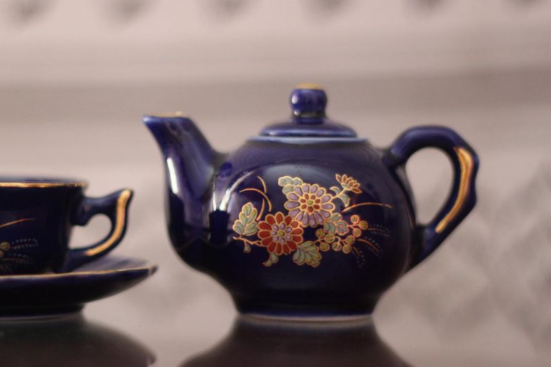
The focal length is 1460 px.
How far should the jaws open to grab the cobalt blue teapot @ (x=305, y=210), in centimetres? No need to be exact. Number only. 8
